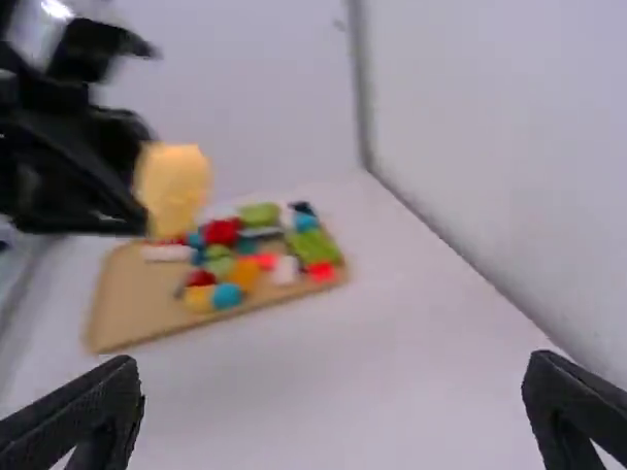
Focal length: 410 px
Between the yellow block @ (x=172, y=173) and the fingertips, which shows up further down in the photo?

The fingertips.

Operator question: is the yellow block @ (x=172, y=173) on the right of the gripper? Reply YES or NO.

NO

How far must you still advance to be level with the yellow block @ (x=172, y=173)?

Roughly 133 millimetres.

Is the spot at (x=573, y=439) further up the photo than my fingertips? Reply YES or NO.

NO.

